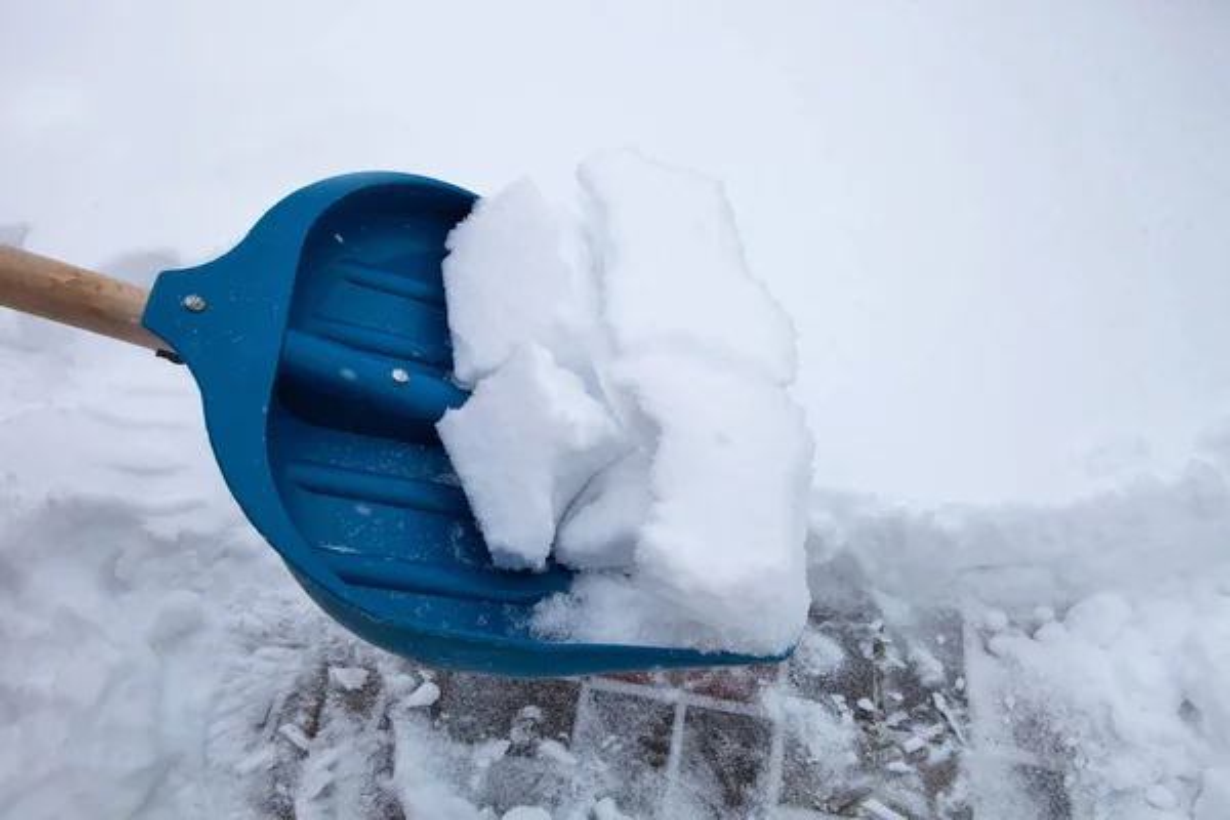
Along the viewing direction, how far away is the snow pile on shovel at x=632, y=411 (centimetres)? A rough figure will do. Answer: 107 centimetres
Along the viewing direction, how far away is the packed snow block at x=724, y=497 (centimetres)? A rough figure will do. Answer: 101 centimetres
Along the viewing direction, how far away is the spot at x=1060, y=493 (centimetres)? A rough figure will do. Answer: 130 centimetres
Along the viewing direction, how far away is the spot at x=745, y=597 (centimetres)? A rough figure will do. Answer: 98 centimetres
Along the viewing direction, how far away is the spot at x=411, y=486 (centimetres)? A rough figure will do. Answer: 111 centimetres
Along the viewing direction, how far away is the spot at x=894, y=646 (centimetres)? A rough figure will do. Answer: 127 centimetres
